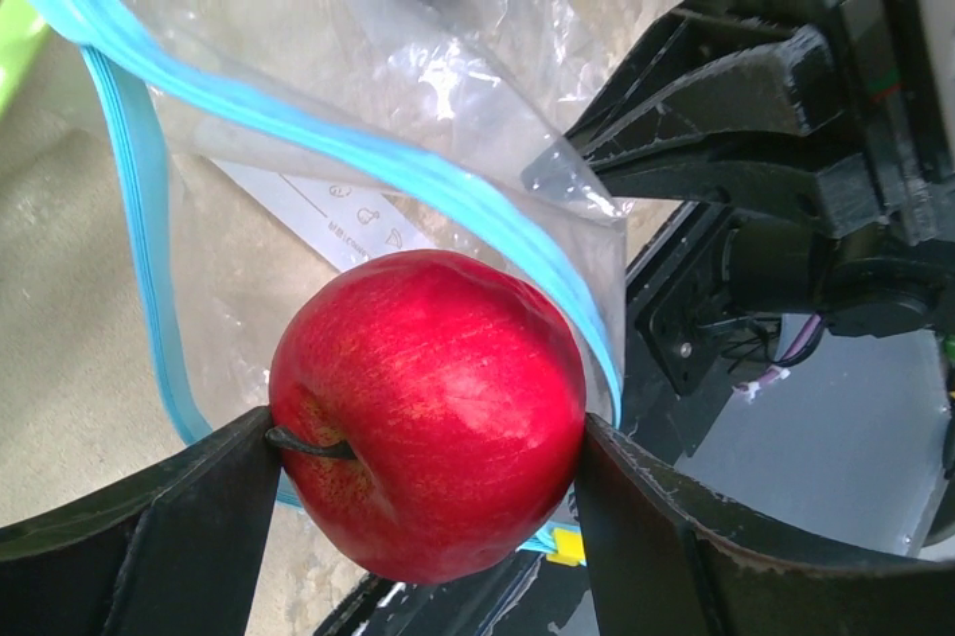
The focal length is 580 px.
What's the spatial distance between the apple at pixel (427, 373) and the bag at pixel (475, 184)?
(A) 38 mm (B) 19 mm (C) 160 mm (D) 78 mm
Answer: A
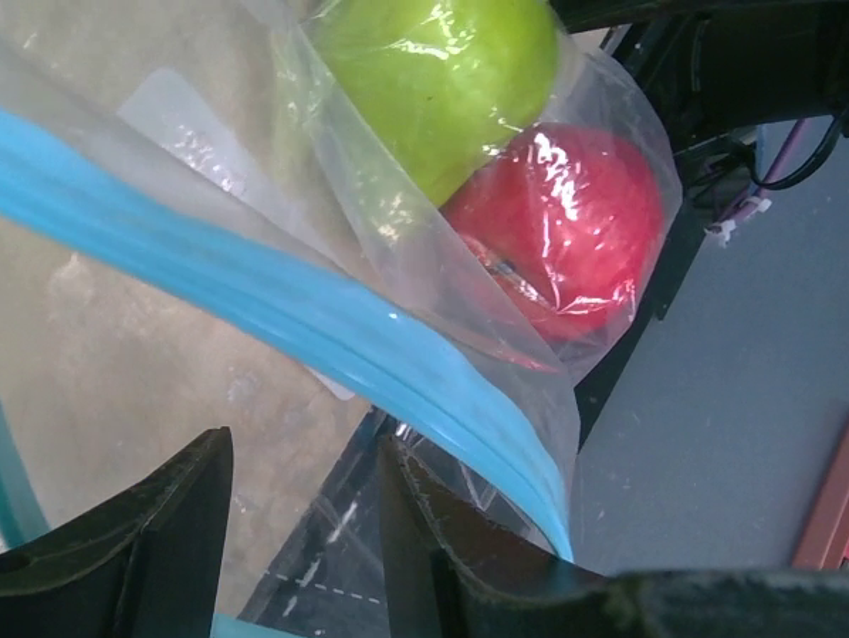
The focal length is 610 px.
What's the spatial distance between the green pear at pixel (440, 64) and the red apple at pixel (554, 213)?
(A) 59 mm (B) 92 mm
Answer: A
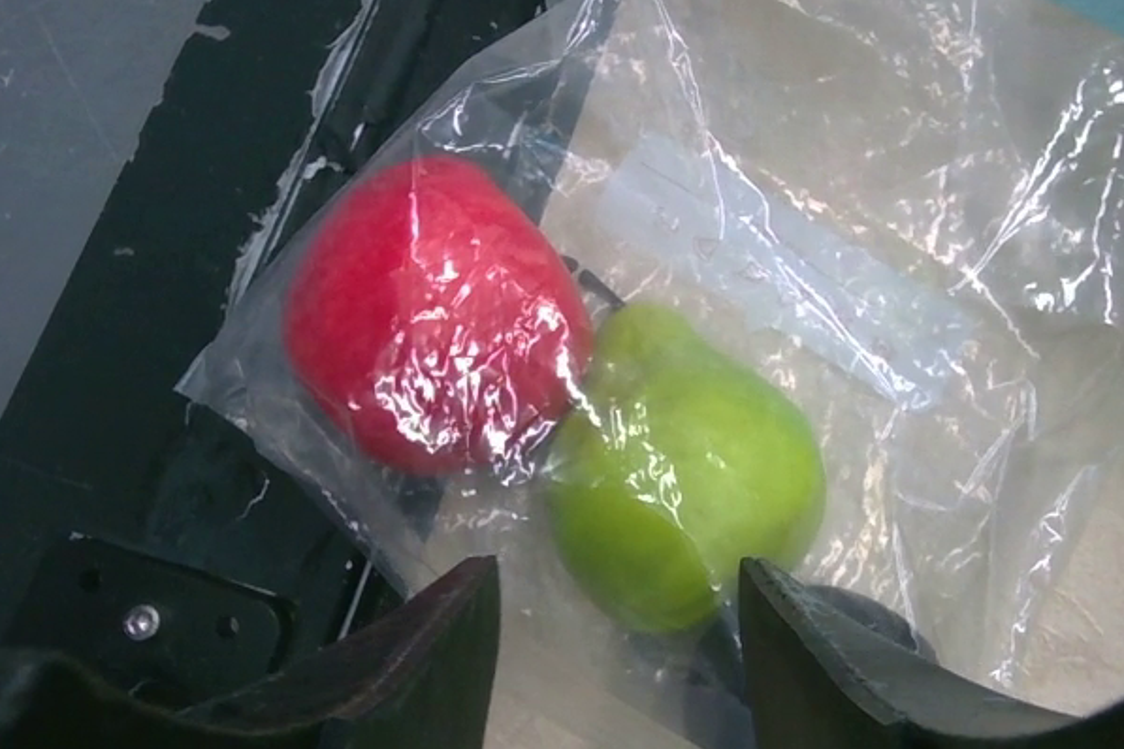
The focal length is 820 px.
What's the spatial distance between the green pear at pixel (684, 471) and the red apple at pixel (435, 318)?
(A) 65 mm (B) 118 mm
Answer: A
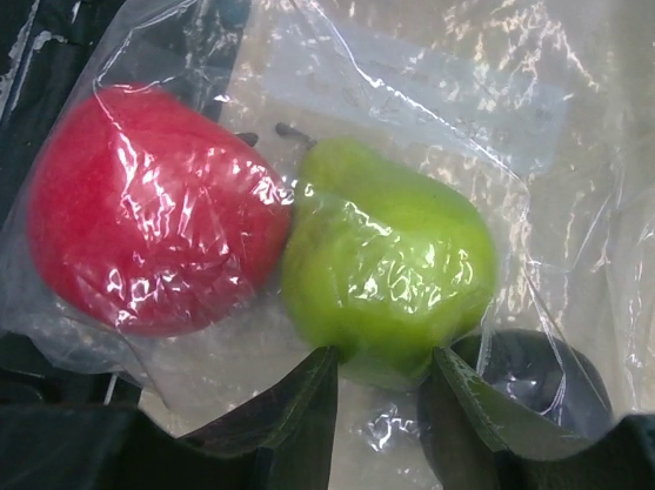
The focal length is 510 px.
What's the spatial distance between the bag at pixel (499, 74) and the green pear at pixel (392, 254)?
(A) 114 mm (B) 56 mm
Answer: A
